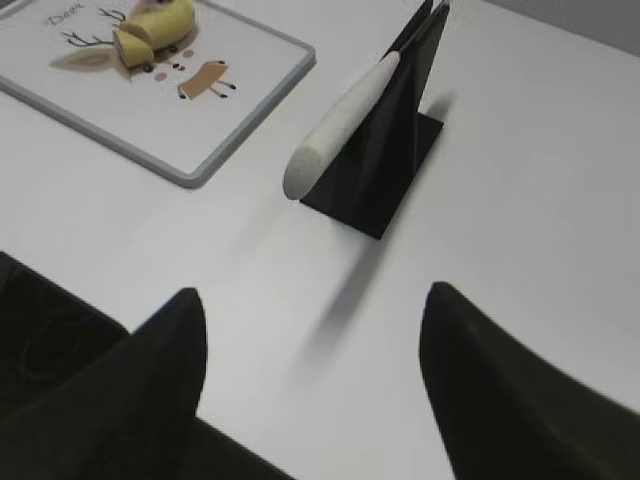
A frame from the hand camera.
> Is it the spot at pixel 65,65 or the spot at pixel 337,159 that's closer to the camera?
spot at pixel 337,159
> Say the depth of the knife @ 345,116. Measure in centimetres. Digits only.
28.2
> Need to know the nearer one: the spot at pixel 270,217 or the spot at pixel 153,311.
spot at pixel 153,311
